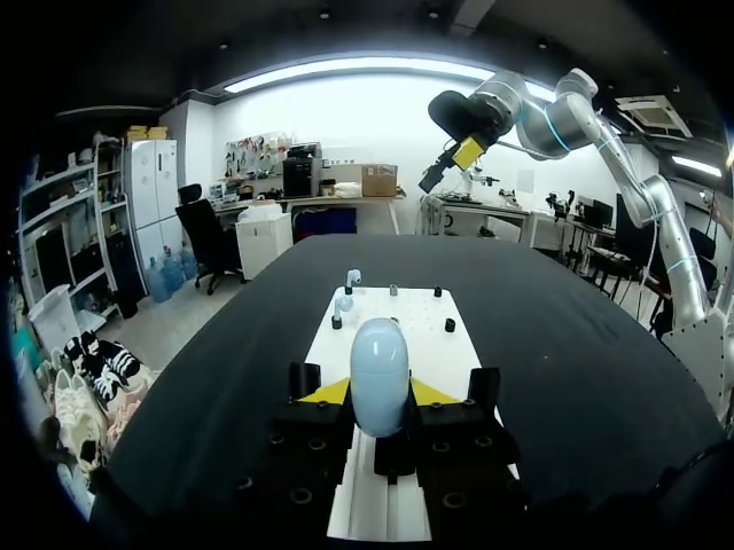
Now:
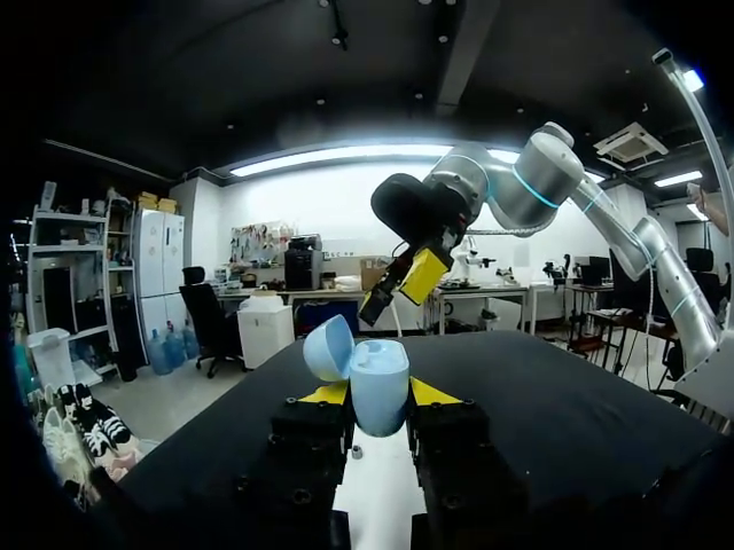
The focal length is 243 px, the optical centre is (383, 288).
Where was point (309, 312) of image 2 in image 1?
[307, 219]
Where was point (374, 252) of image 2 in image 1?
[375, 160]
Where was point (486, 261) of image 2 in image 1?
[490, 180]
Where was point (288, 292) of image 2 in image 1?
[287, 200]
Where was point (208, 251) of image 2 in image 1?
[202, 169]
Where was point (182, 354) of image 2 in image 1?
[181, 276]
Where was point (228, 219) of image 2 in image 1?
[223, 135]
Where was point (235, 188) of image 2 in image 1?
[229, 104]
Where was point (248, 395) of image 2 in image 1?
[267, 288]
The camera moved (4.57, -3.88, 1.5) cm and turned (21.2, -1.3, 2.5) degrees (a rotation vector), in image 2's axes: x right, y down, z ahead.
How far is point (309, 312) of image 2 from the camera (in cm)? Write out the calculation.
Match in image 1: (307, 219)
Lens distortion: small
With the camera's turn undone = (307, 219) rotated by (-21.2, 1.3, -2.5) degrees = (314, 314)
Shift in x = 314 − 309 = 5 px, too small to triangulate
Depth ≈ 274.0 cm
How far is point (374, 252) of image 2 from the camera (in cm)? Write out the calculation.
Match in image 1: (375, 160)
Lens distortion: too large to triangulate
Depth ≈ 310.4 cm
